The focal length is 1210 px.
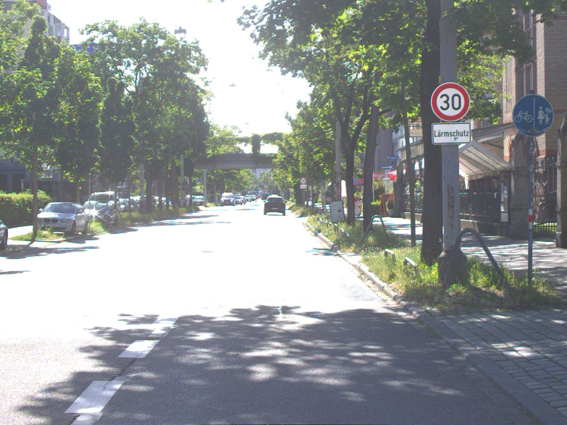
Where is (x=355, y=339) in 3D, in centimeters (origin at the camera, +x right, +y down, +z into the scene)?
(78, 136, 1313)

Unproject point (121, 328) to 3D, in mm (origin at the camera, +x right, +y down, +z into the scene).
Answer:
(-1917, 1369, 14399)

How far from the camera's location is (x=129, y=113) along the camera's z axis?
229 ft

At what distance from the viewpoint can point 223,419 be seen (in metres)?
8.41

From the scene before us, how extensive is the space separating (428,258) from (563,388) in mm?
13463

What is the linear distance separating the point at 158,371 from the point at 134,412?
2.11m

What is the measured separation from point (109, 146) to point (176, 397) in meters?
49.1

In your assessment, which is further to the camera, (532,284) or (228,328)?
(532,284)

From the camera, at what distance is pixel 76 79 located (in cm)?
4756

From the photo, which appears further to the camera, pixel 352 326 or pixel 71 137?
pixel 71 137

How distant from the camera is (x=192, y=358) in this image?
38.8ft

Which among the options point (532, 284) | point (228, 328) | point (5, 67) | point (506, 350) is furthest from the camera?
point (5, 67)

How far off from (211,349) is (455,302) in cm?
529

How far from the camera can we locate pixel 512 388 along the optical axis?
379 inches

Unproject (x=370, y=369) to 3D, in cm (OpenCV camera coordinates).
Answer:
(78, 140, 1092)

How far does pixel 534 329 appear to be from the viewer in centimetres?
1321

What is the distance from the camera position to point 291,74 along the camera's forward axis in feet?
151

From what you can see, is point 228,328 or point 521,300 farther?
point 521,300

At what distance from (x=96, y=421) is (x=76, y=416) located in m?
0.43

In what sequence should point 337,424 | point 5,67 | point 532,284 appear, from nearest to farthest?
point 337,424 < point 532,284 < point 5,67

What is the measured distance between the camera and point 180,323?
14899mm

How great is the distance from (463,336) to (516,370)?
8.86 ft

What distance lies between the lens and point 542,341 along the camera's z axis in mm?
12384
